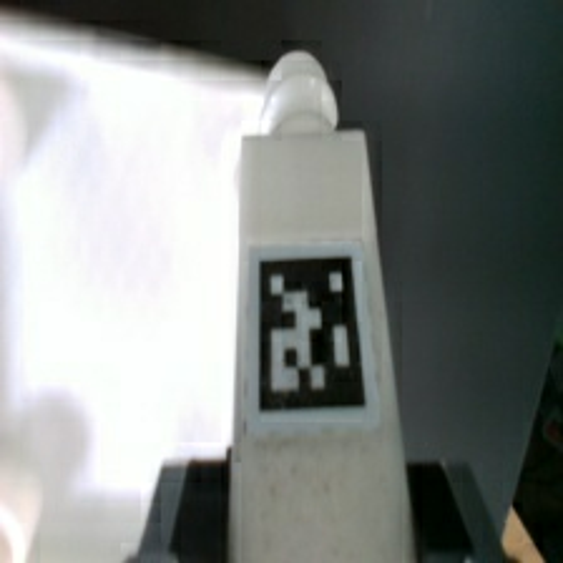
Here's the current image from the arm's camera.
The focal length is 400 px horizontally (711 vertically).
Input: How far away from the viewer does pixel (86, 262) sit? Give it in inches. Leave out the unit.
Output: 7.4
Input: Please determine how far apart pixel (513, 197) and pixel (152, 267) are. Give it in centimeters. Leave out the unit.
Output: 19.9
